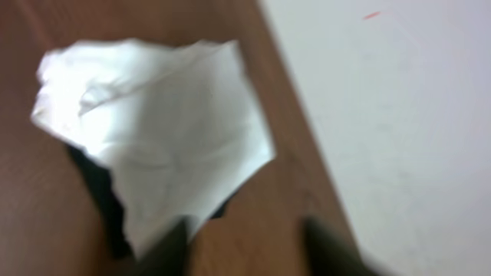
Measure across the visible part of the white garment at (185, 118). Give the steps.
Physical size ≈ 18.3 cm
Edge pixels: (88, 156), (253, 93)
Apparent size = √((253 - 88)² + (156 - 93)²) = 177 px
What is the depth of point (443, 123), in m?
0.374
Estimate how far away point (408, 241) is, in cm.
51.4
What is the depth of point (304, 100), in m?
0.501
